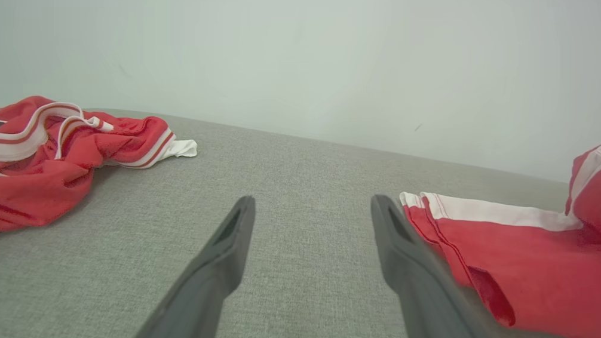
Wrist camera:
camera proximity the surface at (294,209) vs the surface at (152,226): the surface at (152,226)
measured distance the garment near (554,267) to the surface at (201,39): 0.583 metres
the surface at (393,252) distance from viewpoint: 0.079 metres
